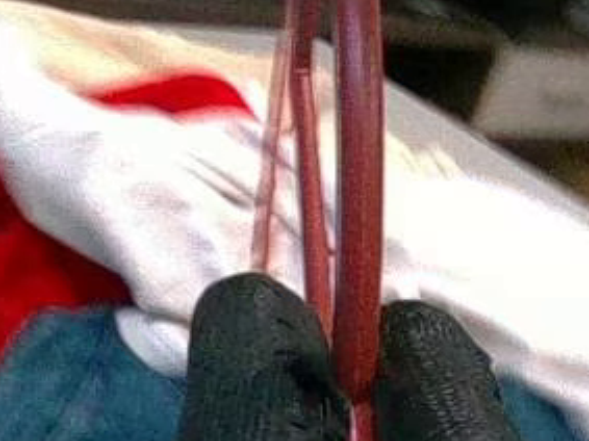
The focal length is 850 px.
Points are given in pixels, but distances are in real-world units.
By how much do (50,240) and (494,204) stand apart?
0.627 feet

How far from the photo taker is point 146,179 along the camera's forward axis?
0.305 metres

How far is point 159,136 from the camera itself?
325mm

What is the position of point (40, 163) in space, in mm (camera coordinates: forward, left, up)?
(299, 90, 20)

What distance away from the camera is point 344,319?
0.083 metres

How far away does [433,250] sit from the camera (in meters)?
0.324

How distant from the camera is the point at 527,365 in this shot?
0.304 m

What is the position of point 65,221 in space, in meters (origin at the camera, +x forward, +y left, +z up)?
(0.303, 0.083, -0.001)

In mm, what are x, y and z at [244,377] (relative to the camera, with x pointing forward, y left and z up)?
(71, 4, -13)

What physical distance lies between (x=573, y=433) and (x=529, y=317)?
44 millimetres

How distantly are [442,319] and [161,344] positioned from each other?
0.223 m

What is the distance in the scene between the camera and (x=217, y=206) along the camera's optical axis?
0.317 m

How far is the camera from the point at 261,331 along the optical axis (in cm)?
7.7

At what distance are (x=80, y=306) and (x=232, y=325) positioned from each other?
270 mm

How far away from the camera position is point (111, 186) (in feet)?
0.985

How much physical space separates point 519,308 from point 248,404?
0.862ft

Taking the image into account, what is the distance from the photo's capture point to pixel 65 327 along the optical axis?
0.301 metres

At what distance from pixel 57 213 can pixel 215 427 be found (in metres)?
0.250
